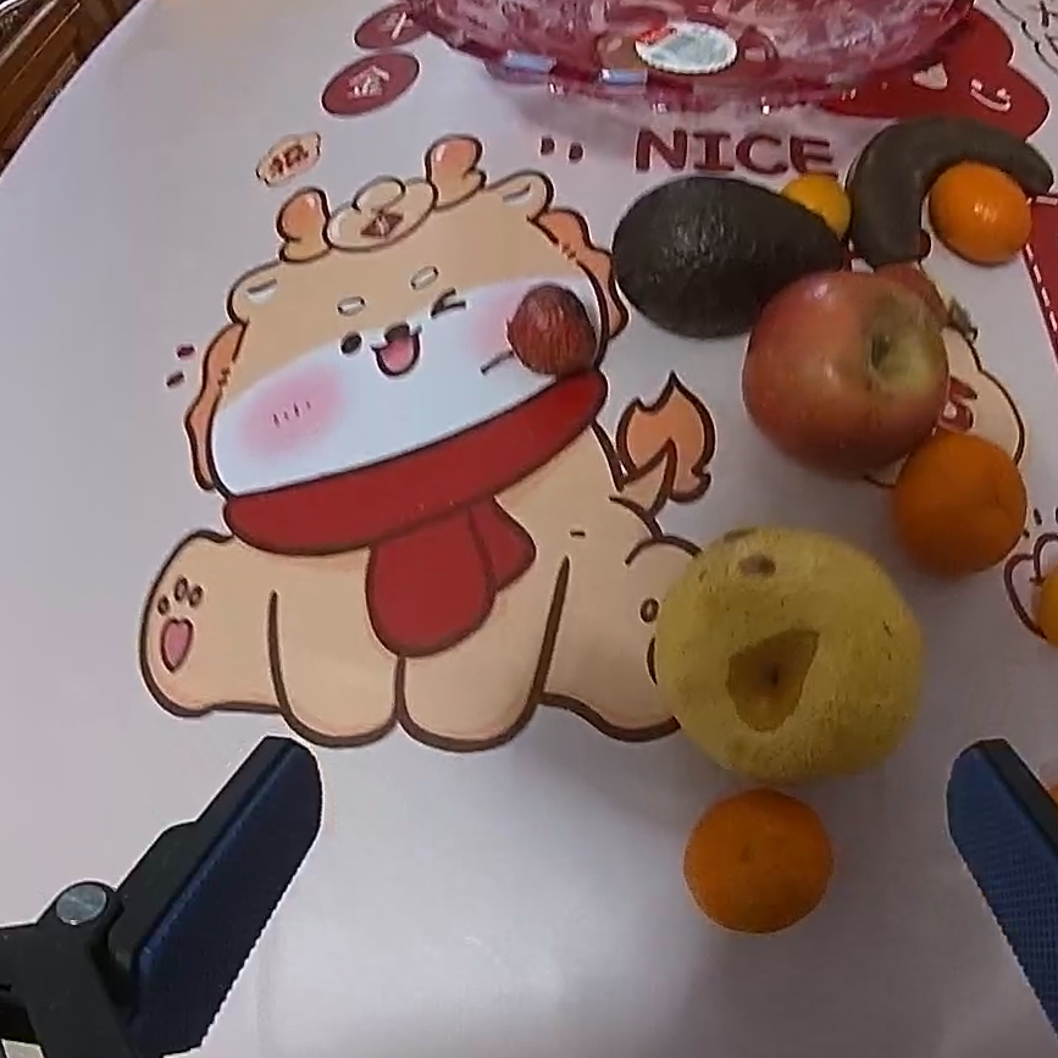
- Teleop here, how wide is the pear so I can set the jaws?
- 6.8 cm
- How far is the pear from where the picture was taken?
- 17.7 cm
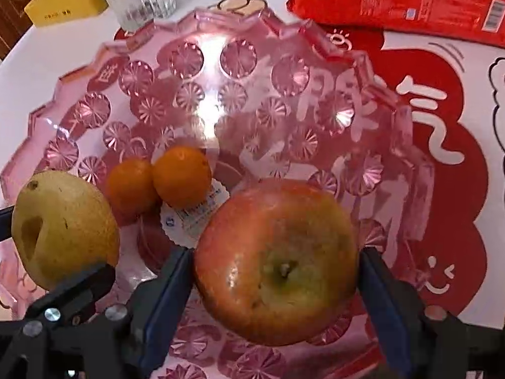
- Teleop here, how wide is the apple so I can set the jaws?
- 5.9 cm
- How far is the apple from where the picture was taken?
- 9.6 cm
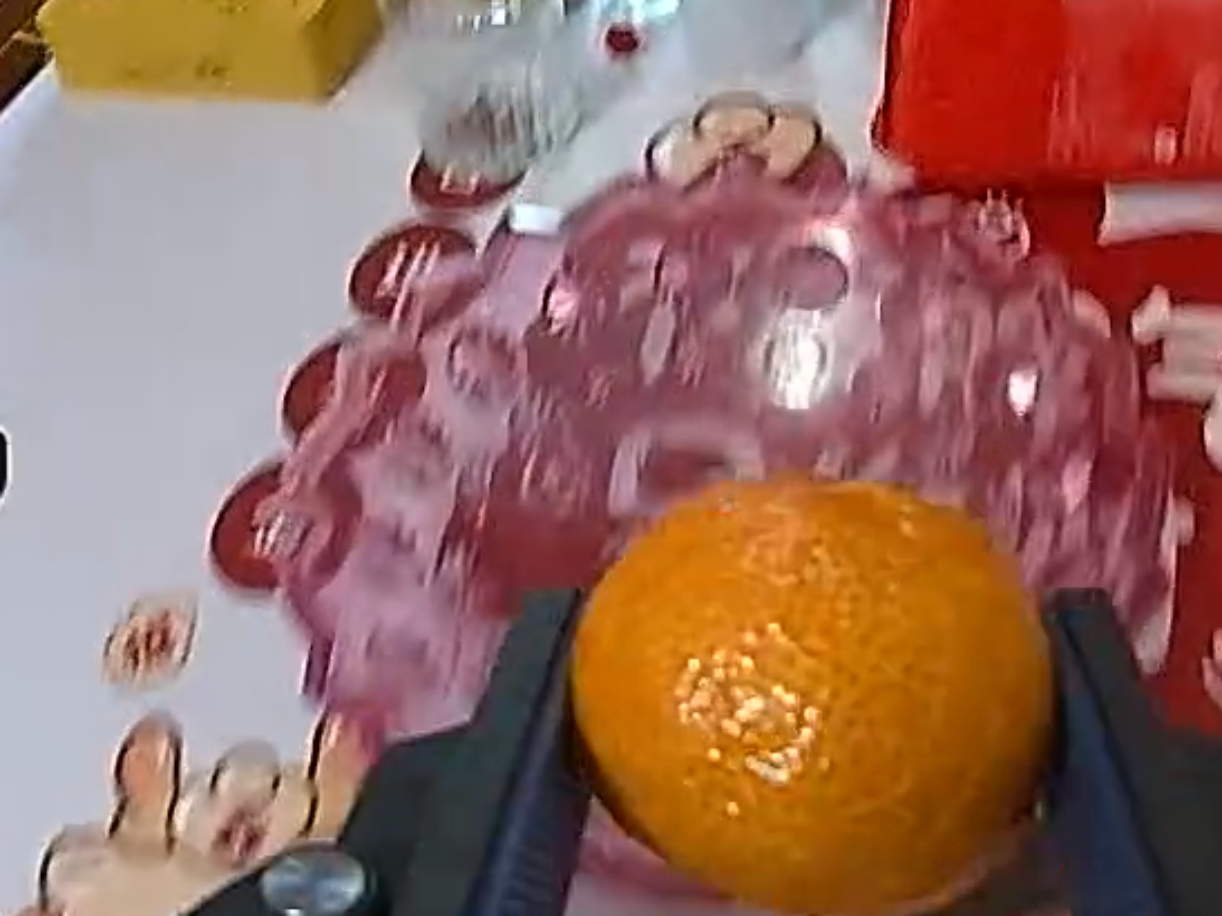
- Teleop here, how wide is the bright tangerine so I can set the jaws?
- 3.9 cm
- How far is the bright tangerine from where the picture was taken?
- 9.8 cm
